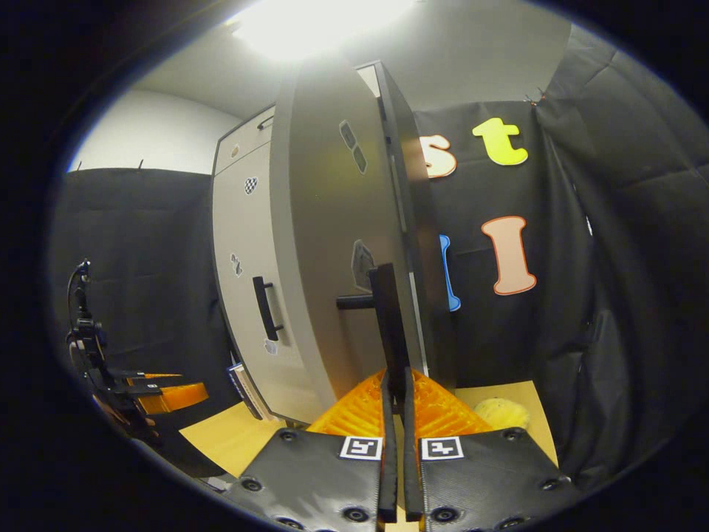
the spot at pixel 527,234 camera depth = 65.8 cm
the spot at pixel 272,202 camera depth = 11.5 cm
the spot at pixel 453,195 camera depth = 76.5 cm
the spot at pixel 379,398 camera depth = 10.1 cm
the spot at pixel 272,217 camera depth = 11.6 cm
the spot at pixel 277,188 camera depth = 11.4 cm
the spot at pixel 517,210 camera range = 67.0 cm
